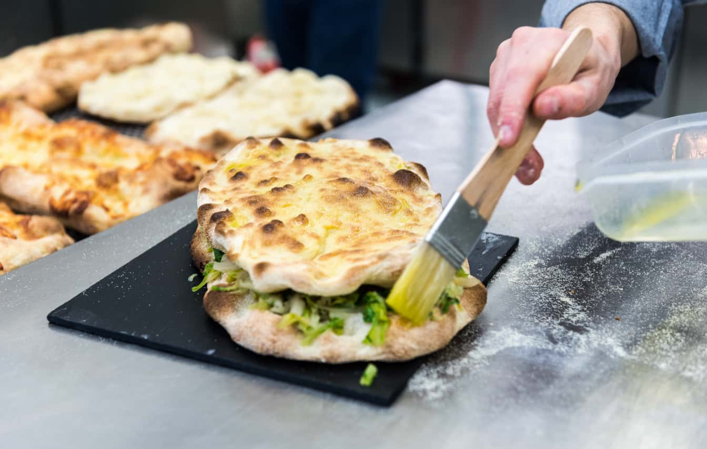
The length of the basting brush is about 20.1 centimetres.
